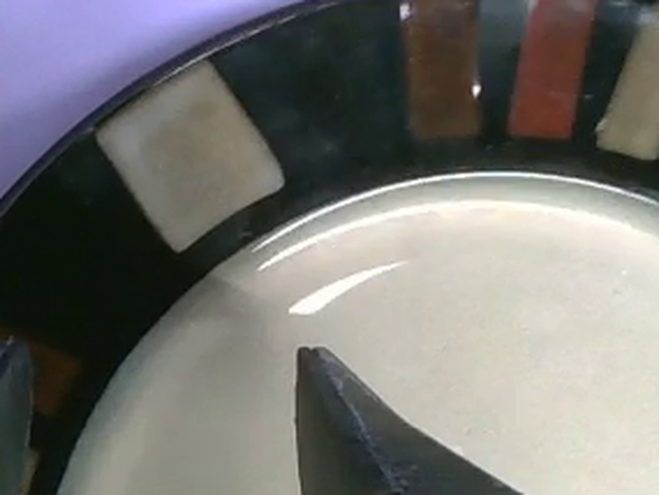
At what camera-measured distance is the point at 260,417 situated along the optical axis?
0.162m

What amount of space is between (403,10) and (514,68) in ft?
0.069

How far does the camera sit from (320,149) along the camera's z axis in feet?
0.486

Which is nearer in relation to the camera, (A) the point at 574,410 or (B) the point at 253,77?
(B) the point at 253,77

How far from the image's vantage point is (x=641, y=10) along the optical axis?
5.68 inches

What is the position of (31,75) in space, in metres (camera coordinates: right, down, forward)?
(-0.048, -0.028, 0.139)

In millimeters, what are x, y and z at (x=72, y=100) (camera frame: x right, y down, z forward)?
(-42, -24, 143)

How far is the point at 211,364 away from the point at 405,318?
35mm

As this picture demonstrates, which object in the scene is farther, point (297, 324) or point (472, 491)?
point (297, 324)

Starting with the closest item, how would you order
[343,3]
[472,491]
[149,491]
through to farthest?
[472,491]
[343,3]
[149,491]

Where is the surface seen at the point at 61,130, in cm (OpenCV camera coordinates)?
(-4.4, -1.9, 14.3)

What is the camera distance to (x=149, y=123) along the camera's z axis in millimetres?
138

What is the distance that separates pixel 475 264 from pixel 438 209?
12mm

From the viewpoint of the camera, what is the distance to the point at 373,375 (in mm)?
163

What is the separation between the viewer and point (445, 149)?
0.153 metres

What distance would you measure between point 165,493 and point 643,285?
0.091 meters

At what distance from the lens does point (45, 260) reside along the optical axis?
0.460 ft

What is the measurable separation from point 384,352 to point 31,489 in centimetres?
6.6

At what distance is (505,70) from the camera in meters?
0.147

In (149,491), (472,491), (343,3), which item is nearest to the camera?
(472,491)

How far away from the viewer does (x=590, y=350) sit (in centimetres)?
16.5

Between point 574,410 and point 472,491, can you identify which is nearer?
point 472,491

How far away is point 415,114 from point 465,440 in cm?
6.0
